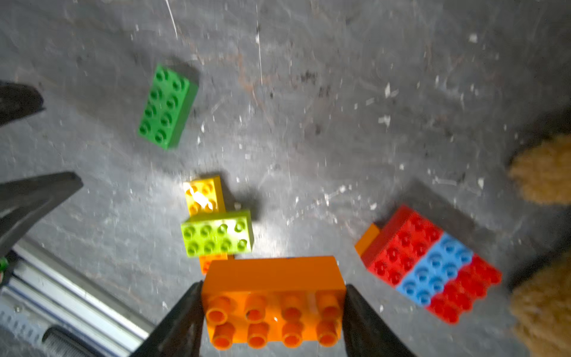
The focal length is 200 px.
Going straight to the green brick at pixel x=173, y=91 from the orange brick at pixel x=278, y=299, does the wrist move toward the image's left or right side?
Left
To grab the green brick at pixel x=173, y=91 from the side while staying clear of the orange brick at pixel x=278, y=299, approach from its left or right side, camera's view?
Left
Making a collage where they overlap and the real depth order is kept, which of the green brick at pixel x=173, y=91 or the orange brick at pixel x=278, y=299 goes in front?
The orange brick
